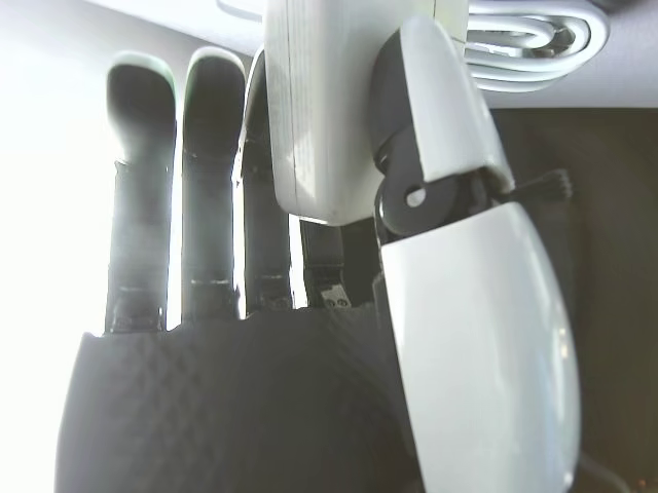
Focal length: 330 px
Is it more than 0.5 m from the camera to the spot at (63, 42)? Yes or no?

no

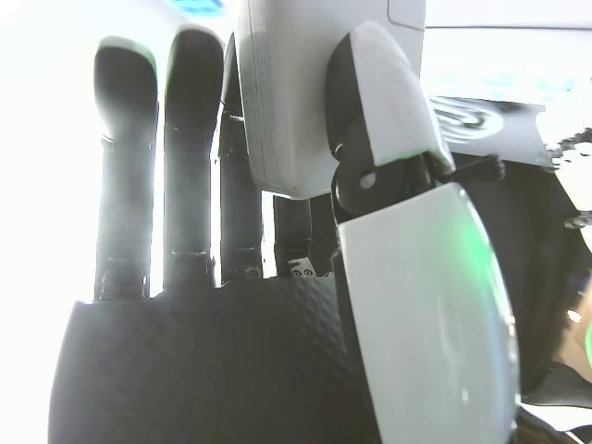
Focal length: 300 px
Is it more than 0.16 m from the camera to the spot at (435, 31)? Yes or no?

yes

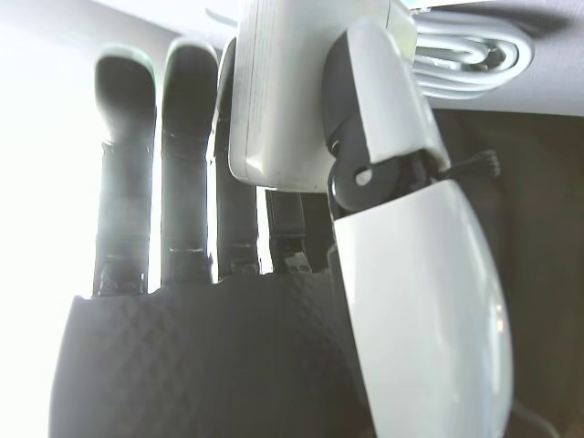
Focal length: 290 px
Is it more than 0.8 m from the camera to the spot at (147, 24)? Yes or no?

no

